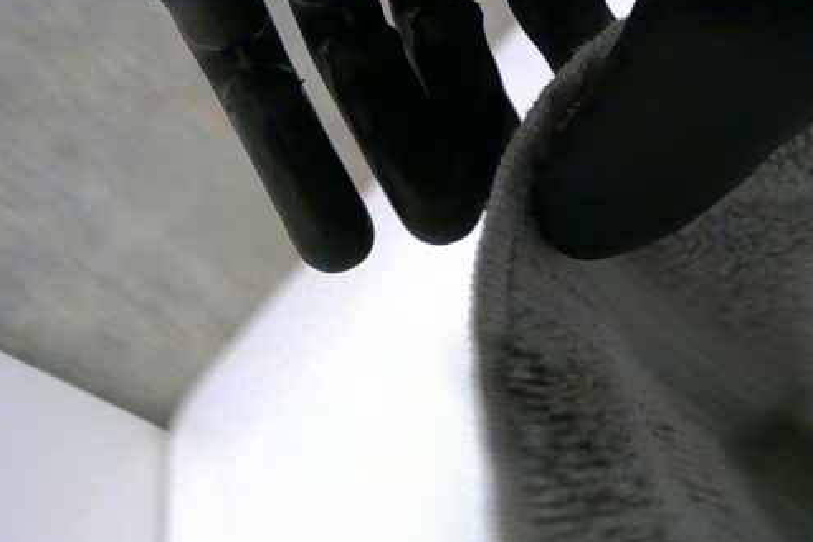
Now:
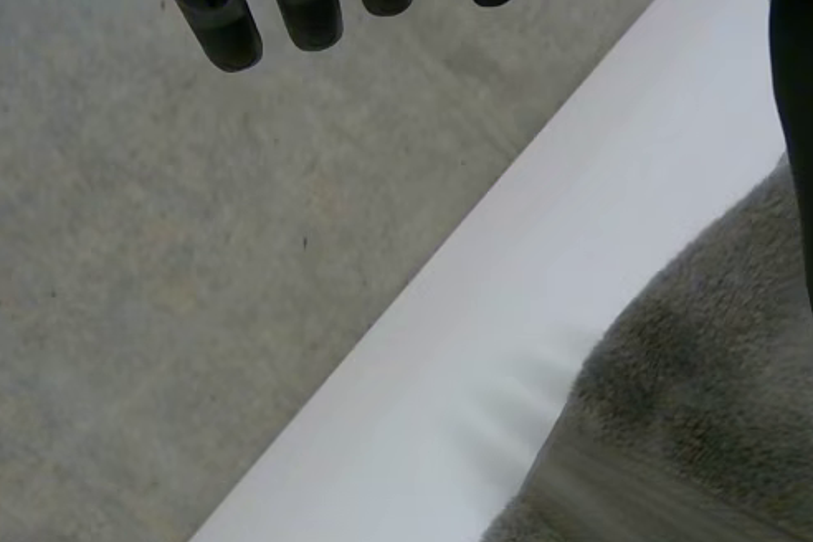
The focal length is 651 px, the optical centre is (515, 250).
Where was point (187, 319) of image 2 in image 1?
[216, 140]
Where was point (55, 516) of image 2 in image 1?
[102, 320]
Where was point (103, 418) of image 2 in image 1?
[140, 233]
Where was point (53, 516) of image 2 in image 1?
[101, 320]
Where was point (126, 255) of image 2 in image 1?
[152, 70]
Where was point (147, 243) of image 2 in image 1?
[173, 59]
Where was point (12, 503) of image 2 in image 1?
[62, 306]
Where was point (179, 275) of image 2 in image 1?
[206, 94]
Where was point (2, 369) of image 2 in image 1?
[38, 179]
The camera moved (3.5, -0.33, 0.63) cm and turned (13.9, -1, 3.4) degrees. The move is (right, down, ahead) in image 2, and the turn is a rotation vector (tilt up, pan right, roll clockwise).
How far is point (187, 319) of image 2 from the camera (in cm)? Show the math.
Same point in image 1: (216, 140)
Lens distortion: small
Corrected for the turn = (216, 140) rotated by (-13.9, 1, -3.4) degrees = (231, 316)
Shift in x = 231 - 187 = 44 px
Pixels from centre = 231 - 515 = -284 px
Depth = (focal length × move right - pixels from centre × move ahead) / shift = (651 × 3.5 - (-284) × 0.63) / 44 = (2278.5 - (-178.92)) / 44 = 2457.42 / 44 = 55.9 cm
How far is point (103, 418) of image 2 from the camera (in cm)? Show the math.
Same point in image 1: (140, 233)
Lens distortion: small
Corrected for the turn = (140, 233) rotated by (-13.9, 1, -3.4) degrees = (149, 415)
Shift in x = 149 - 103 = 46 px
Pixels from centre = 149 - 515 = -366 px
Depth = (focal length × move right - pixels from centre × move ahead) / shift = (651 × 3.5 - (-366) × 0.63) / 46 = (2278.5 - (-230.58)) / 46 = 2509.08 / 46 = 54.5 cm
